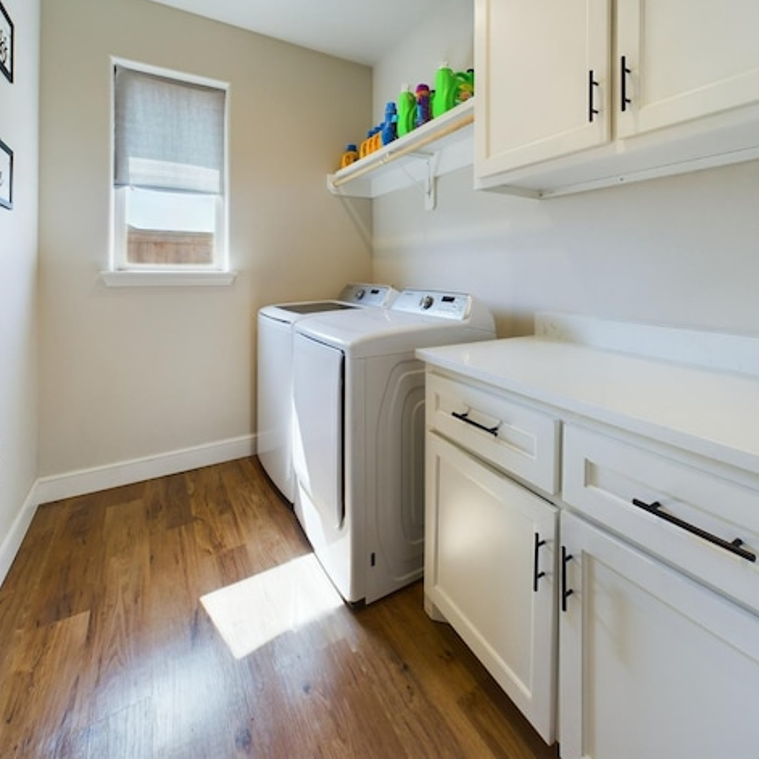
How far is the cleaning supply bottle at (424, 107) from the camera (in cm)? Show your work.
Edges: (421, 83), (422, 125)
True size ≈ 18.6 cm
Apparent size = √((422 − 421)² + (125 − 83)²) = 42 px
Focal length ≈ 470 px
Depth = focal length × true size ÷ apparent size = 470 × 18.6 ÷ 42 = 208.1 cm
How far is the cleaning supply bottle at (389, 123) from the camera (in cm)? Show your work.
Edges: (388, 101), (389, 143)
True size ≈ 20.5 cm
Apparent size = √((389 − 388)² + (143 − 101)²) = 42 px
Depth = focal length × true size ÷ apparent size = 470 × 20.5 ÷ 42 = 229.4 cm
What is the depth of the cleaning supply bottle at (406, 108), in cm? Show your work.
Edges: (405, 86), (406, 134)
True size ≈ 21.8 cm
Apparent size = √((406 − 405)² + (134 − 86)²) = 48 px
Depth = focal length × true size ÷ apparent size = 470 × 21.8 ÷ 48 = 213.5 cm
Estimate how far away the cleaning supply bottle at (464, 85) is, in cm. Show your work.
Edges: (463, 71), (463, 102)
True size ≈ 12.6 cm
Apparent size = 102 − 71 = 31 px
Depth = focal length × true size ÷ apparent size = 470 × 12.6 ÷ 31 = 191.0 cm
